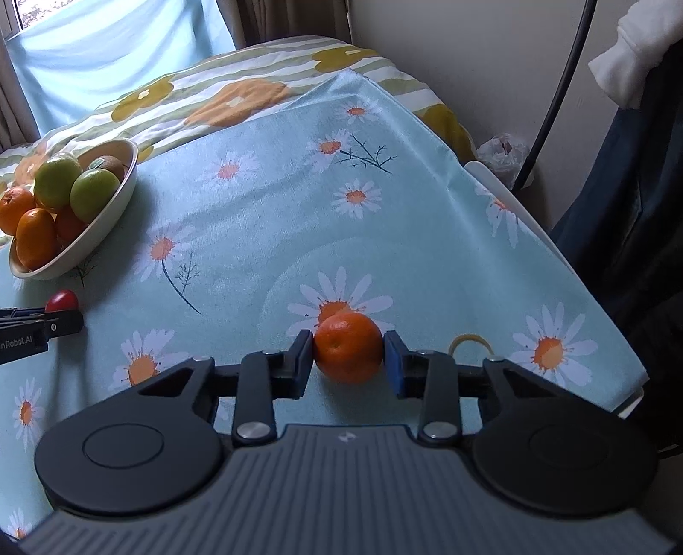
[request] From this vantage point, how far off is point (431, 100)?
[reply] 0.606 meters.
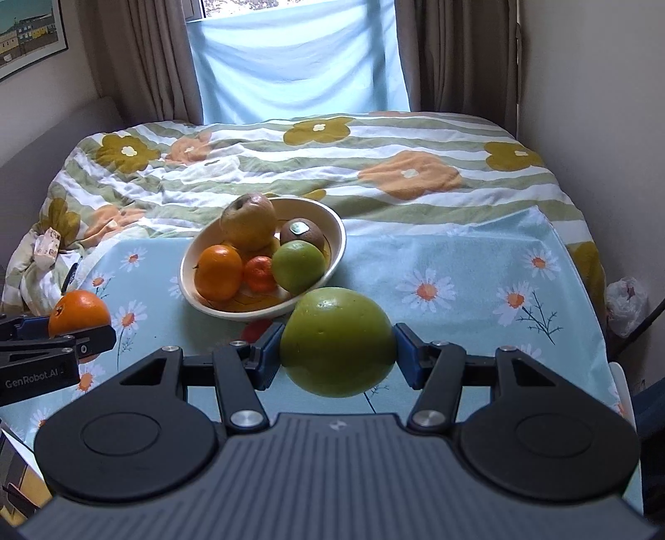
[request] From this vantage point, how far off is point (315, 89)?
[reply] 1.454 meters.
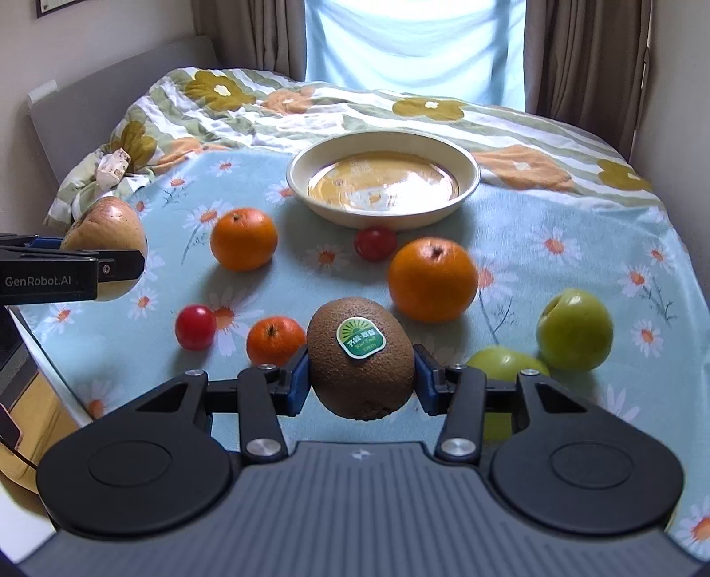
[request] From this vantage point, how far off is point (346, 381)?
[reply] 0.116 meters.
